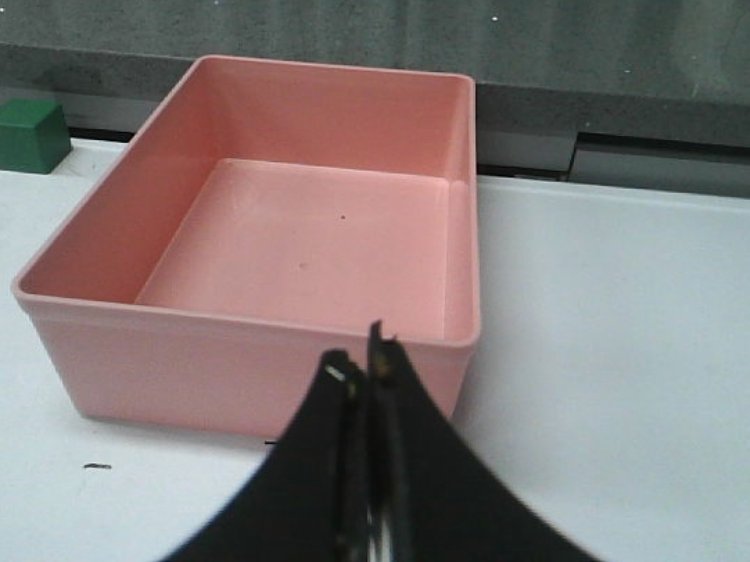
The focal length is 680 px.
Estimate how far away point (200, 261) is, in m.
0.522
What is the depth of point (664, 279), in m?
0.526
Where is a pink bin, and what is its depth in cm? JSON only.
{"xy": [290, 204], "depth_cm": 58.8}
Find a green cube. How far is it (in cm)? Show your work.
Location: (28, 135)
Edge pixels: (28, 100), (28, 171)
Apparent size = 171 - 100 = 71 px
True size: about 6.5 cm
Distance from the camera = focal length * true size / apparent size = 680 * 6.5 / 71 = 62.3 cm
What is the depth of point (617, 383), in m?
0.439
